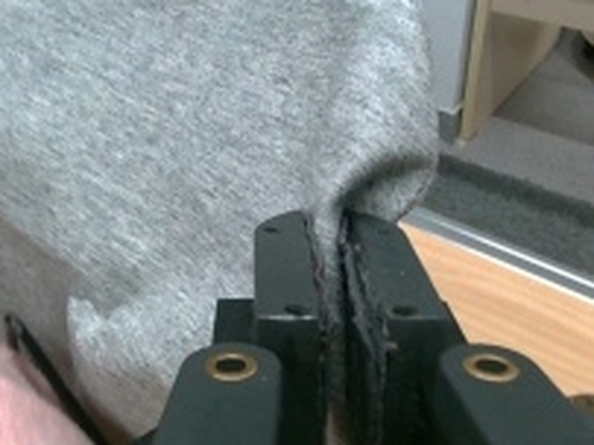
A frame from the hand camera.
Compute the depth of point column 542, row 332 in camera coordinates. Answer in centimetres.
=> 37.1 cm.
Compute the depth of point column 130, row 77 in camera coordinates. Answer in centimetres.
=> 16.4 cm.
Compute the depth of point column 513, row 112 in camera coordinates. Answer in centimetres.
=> 159.8 cm.
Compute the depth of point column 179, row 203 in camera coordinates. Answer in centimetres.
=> 14.9 cm.
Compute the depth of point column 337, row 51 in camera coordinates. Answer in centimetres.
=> 13.4 cm.
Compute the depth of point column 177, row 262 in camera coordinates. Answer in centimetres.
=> 14.5 cm.
